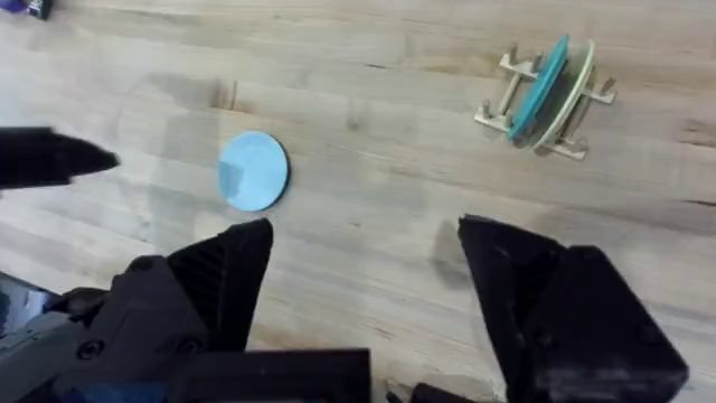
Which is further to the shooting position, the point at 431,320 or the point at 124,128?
the point at 124,128

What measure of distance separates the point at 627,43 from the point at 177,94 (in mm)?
616

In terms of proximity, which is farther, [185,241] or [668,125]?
[185,241]

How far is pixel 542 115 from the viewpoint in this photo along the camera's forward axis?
0.451m

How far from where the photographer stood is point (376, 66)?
0.542 metres

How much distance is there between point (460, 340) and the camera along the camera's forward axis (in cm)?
48.9

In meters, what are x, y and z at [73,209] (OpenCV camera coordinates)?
(-0.497, 0.025, 0.701)

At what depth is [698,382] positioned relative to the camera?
413 millimetres

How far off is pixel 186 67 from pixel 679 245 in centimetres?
69.3

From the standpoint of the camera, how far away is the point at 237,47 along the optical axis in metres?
0.614

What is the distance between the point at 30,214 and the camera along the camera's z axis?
0.734m

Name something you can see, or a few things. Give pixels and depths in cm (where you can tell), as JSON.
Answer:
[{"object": "blue plate", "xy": [254, 171], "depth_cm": 58.6}, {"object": "rack", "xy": [547, 94]}]

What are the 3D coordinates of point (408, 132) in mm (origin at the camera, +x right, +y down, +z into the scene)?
(59, -81, 523)

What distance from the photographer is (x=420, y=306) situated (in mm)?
506

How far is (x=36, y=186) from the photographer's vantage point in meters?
0.358

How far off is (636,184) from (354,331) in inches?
14.61

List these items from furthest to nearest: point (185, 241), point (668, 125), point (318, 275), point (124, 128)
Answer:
1. point (124, 128)
2. point (185, 241)
3. point (318, 275)
4. point (668, 125)

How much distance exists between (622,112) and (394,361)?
39.2cm
